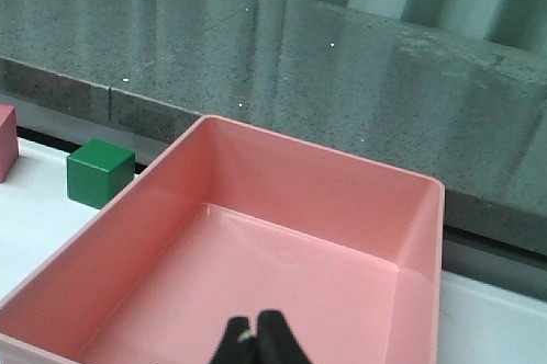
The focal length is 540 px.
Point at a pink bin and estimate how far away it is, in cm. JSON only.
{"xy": [250, 219], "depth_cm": 56.7}
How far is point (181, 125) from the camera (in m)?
0.56
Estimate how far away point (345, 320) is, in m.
0.47
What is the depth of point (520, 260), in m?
0.53
